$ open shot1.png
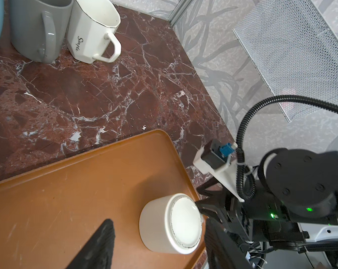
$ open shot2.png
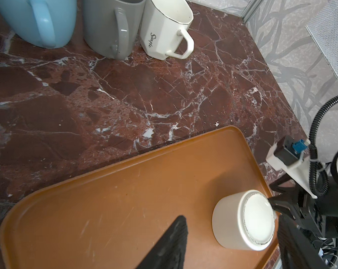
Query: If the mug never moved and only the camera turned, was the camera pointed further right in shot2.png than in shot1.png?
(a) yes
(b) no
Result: b
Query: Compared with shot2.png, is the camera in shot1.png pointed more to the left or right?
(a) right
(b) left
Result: a
